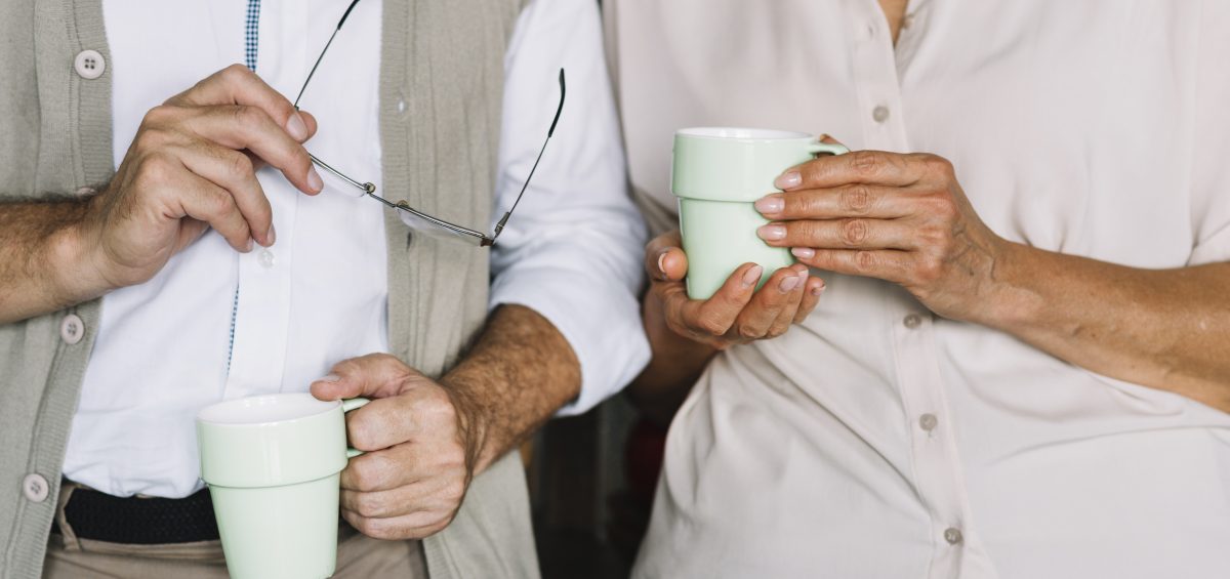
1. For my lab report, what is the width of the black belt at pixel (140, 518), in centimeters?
about 3.0 cm
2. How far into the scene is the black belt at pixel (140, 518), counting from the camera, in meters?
about 1.128 m
